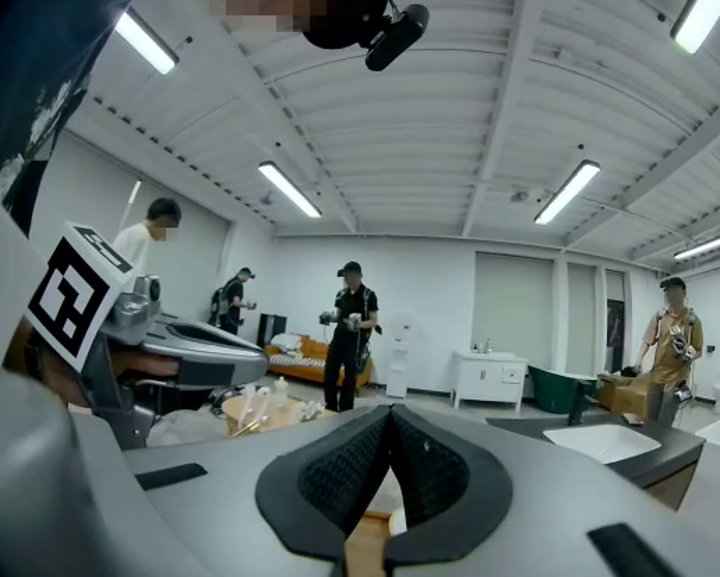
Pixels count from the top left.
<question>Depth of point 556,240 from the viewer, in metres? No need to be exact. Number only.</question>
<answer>2.65</answer>
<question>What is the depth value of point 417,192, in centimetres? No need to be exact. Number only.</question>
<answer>265</answer>
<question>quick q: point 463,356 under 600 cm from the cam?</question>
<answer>yes</answer>
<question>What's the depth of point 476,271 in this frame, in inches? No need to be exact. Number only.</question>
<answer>127</answer>
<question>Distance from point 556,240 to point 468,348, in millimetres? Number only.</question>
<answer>2409</answer>
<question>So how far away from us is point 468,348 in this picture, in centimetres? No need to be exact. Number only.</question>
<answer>296</answer>
